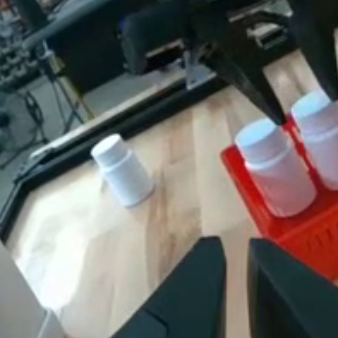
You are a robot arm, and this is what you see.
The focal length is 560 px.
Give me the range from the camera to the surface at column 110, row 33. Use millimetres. 1182
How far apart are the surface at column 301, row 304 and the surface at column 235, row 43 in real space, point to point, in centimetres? 30.8
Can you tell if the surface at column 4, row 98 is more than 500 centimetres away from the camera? No
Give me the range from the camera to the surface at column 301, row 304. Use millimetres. 75
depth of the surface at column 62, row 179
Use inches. 32.0
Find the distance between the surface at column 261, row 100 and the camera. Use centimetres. 37.6
